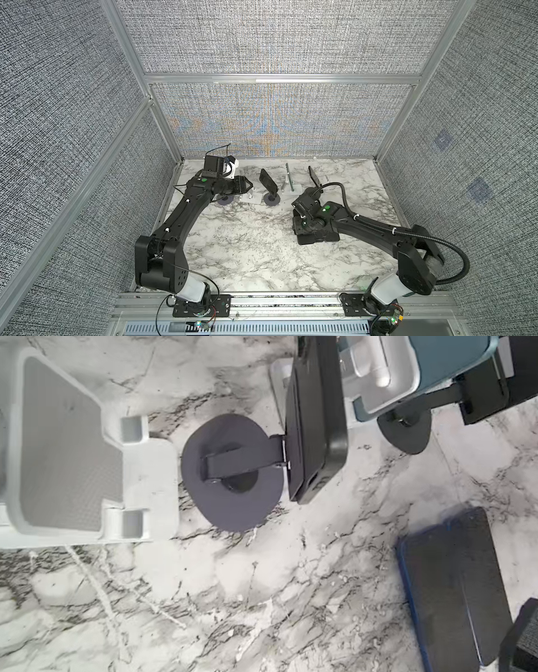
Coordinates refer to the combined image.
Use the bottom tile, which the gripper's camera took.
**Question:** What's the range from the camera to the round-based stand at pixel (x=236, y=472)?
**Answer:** roughly 286 millimeters

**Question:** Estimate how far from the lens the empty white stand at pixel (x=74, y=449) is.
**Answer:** roughly 182 millimeters

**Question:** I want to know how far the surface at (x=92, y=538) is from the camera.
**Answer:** roughly 207 millimeters

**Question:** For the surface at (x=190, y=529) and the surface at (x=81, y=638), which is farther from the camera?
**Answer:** the surface at (x=190, y=529)

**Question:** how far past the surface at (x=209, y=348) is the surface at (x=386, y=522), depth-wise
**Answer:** roughly 75 millimeters

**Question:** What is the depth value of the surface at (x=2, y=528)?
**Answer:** roughly 232 millimeters

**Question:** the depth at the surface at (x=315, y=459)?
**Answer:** roughly 160 millimeters

